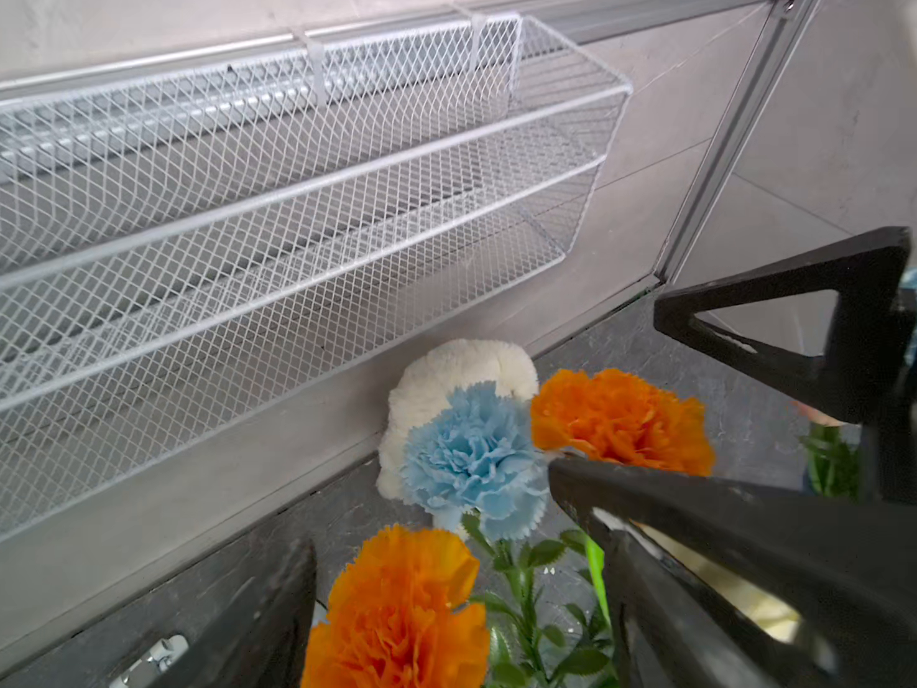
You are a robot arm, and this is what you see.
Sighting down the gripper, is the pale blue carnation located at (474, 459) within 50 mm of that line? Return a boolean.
True
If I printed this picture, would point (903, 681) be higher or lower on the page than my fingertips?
Lower.
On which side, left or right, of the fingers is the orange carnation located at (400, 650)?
Left.
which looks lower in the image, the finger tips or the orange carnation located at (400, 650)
The orange carnation located at (400, 650).
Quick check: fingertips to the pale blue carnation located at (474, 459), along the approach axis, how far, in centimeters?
6.1 cm.
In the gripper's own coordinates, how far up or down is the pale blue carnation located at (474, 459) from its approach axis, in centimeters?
2.9 cm down.
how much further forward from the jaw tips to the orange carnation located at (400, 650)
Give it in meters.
0.005 m.
